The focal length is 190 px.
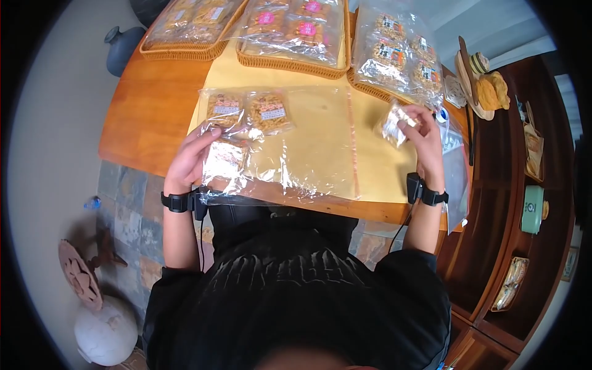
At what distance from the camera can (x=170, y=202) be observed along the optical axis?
29.7 centimetres

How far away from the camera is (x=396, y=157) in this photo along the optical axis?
15.89 inches

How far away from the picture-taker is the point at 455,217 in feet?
1.50

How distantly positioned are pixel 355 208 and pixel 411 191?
0.13m

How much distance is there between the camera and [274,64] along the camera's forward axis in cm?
34.0

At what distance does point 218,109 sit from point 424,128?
40.1 cm

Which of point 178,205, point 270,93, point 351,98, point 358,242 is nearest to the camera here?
point 178,205

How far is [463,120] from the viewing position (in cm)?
46.3

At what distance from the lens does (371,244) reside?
1.17 m

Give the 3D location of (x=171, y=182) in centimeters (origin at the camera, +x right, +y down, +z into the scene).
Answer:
(-23.0, -0.2, 29.1)

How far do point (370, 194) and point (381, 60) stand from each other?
287 mm

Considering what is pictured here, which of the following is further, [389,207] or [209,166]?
[389,207]

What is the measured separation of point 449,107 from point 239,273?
752mm

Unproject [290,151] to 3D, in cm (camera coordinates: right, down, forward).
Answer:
(-1.4, -6.2, 37.3)

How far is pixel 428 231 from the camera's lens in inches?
13.28

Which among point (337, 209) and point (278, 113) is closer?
point (278, 113)

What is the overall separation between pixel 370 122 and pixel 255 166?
27.1cm

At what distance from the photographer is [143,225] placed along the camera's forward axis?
95.3 centimetres

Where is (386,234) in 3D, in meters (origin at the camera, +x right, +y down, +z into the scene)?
(0.609, 0.353, 1.176)

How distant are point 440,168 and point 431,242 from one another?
175 millimetres

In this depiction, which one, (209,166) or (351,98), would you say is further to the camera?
(351,98)

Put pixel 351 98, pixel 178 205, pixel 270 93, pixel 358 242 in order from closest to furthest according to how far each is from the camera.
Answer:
pixel 178 205 < pixel 270 93 < pixel 351 98 < pixel 358 242

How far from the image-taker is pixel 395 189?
0.40 meters
